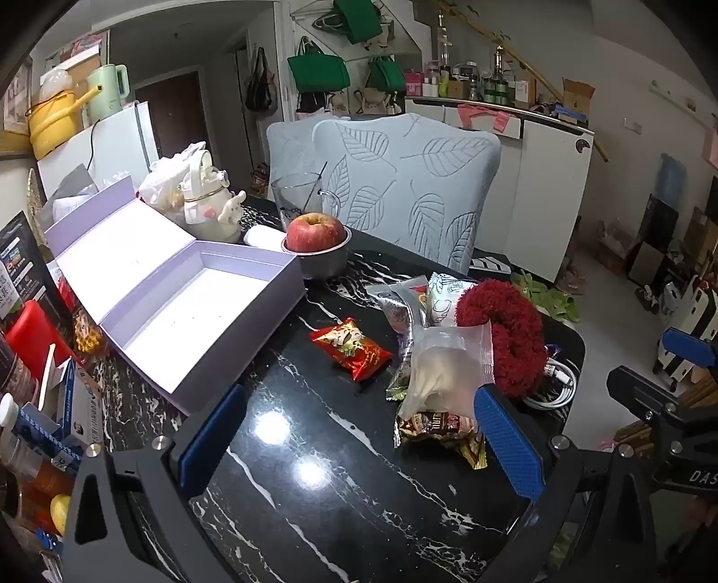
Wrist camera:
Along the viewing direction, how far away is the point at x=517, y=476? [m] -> 0.061 m
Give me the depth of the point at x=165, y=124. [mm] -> 2382 mm
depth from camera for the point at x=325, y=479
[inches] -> 7.5 in
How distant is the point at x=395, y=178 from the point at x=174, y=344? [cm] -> 51.4 cm
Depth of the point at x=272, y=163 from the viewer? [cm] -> 97.9 cm
